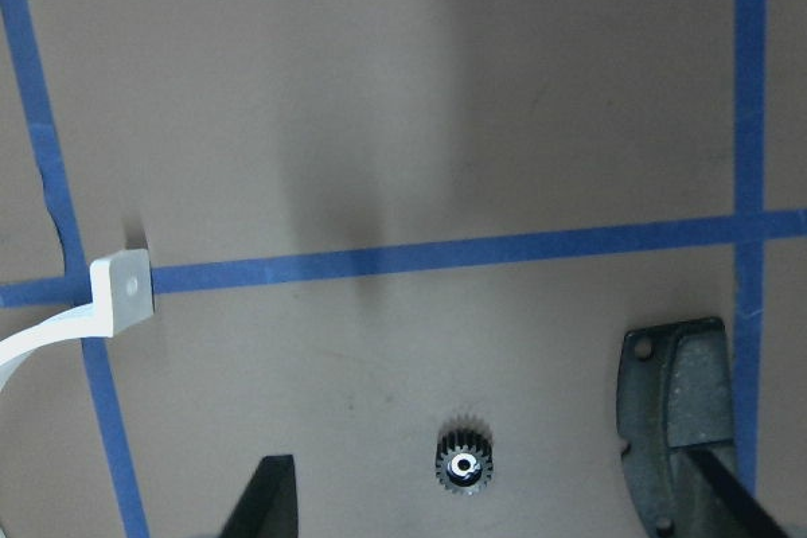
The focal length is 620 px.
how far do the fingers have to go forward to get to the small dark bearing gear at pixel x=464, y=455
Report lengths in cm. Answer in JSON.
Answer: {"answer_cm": 7.5}
